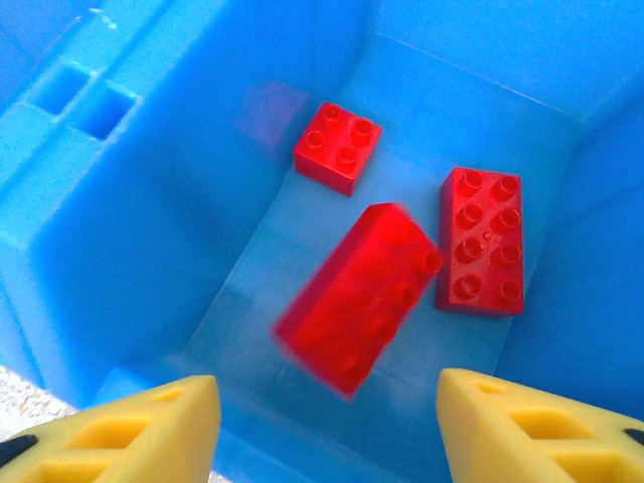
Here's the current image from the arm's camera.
[request] Determine if the end effector, advanced 16 cm along its pointing direction, would still be short of the red lego at [338, 141]. Reply YES or NO.
[reply] NO
[request] quick check: the blue bin at [164, 230] left or right of the tool tip
[reply] left
[request] State the up/down offset of the blue bin at [164, 230] from the gripper's pointing line in the gripper frame. [centimetres]
[reply] up by 2.7
[request] How much farther forward along the gripper's axis is the blue bin at [164, 230] than the fingertips? [centimetres] Leave out the unit.
[reply] 3.4
